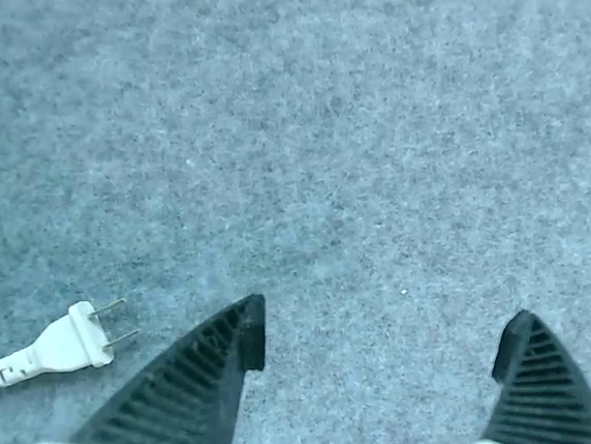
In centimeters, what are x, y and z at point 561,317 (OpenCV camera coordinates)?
(10.8, 3.9, 18.9)

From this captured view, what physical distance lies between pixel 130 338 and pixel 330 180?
9.7 cm

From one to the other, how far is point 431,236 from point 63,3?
0.171 meters

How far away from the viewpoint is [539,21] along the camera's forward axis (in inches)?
7.84

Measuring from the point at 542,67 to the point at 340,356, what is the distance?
0.147 meters

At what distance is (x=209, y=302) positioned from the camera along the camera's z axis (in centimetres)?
17.8

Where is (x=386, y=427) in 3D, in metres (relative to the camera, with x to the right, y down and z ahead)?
(0.035, 0.079, 0.178)

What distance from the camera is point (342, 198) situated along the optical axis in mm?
185

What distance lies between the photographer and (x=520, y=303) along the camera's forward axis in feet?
0.614

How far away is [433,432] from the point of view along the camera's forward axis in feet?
0.589

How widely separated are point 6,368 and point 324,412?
0.115 m

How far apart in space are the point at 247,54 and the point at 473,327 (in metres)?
0.141

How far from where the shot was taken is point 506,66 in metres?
0.196

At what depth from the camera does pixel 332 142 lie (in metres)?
0.187

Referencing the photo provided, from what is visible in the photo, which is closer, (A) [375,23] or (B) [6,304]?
(B) [6,304]

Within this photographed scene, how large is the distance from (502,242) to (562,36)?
93 mm

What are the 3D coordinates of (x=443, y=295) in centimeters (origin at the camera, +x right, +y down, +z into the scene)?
(5.9, 2.9, 18.5)

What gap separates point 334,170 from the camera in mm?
186

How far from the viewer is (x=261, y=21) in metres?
0.189
